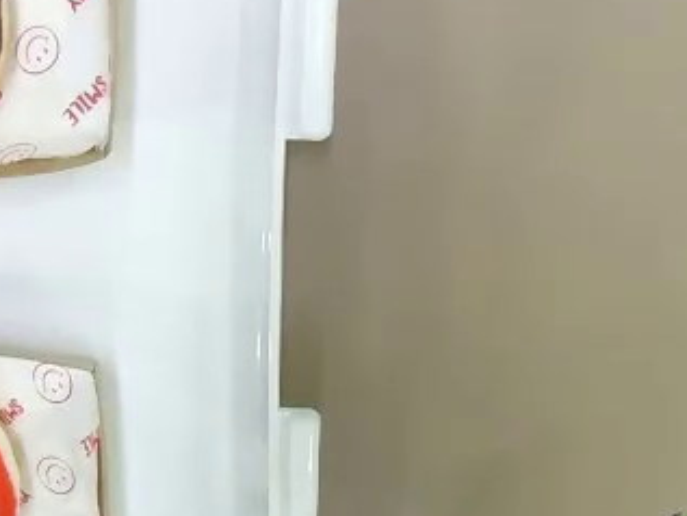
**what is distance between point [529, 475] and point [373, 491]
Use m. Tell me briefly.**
Measured point to point, point [529, 475] and point [373, 491] are 0.067 m apart.

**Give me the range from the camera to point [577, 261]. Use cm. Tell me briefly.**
The range from the camera to point [577, 261] is 29.8 cm.

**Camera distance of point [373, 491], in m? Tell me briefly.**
In this image, the depth of point [373, 491] is roughly 0.317 m.

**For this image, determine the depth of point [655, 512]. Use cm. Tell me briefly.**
The camera is separated from point [655, 512] by 32.6 cm.

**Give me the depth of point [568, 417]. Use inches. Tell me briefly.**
Point [568, 417] sits 12.3 in from the camera.

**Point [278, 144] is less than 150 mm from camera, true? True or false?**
False

